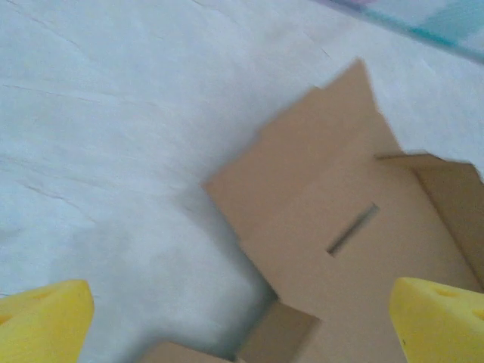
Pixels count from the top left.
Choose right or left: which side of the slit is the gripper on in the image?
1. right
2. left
2
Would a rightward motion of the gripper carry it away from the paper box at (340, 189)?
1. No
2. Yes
1
